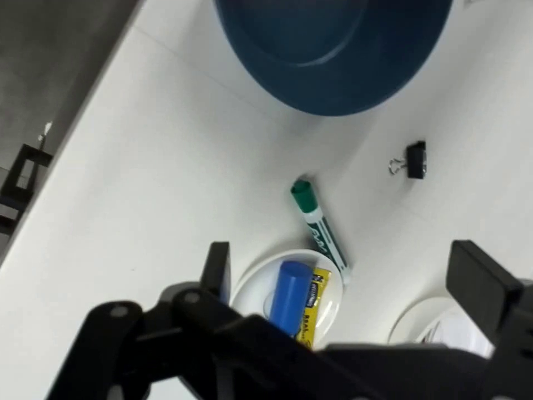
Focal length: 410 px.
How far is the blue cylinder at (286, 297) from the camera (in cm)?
36.2
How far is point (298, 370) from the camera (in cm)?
8.0
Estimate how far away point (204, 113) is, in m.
0.30
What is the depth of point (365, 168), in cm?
37.9
